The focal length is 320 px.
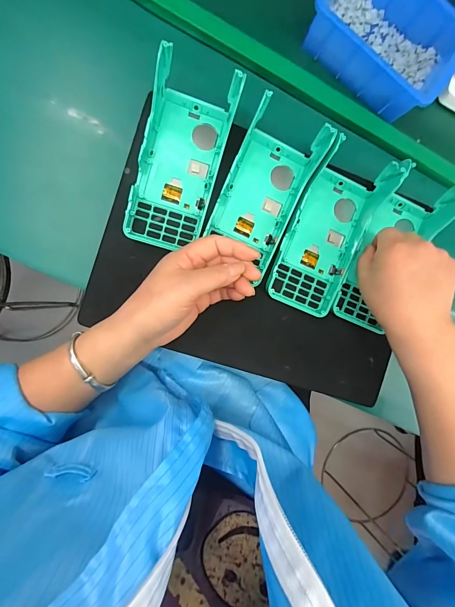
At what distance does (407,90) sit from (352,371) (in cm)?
29.7

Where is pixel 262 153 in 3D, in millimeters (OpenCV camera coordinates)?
(37, -160, 341)

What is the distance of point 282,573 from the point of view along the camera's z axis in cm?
15.0

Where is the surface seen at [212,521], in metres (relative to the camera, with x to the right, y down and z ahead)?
(-0.012, 0.172, 0.253)

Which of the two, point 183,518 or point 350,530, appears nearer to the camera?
point 183,518

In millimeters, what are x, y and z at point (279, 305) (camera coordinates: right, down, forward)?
(57, 3, 351)

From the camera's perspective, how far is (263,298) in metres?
0.347

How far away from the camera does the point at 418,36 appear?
13.58 inches

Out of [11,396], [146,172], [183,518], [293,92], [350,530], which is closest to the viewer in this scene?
[183,518]

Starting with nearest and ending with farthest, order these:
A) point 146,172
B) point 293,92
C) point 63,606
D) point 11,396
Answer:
point 63,606 → point 11,396 → point 146,172 → point 293,92

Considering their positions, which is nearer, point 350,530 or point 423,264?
point 350,530

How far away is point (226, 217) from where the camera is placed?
0.337 metres

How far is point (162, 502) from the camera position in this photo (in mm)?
172

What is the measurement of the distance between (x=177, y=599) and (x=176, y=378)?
0.699 ft

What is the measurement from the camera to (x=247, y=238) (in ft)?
1.126

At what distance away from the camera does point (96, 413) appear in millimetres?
354

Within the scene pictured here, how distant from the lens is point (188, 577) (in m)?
0.199

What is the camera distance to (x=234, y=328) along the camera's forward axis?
1.137 ft

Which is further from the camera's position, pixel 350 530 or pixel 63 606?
pixel 350 530

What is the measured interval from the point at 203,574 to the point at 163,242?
0.901 feet

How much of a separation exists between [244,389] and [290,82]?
353 millimetres

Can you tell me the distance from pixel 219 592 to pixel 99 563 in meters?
0.098
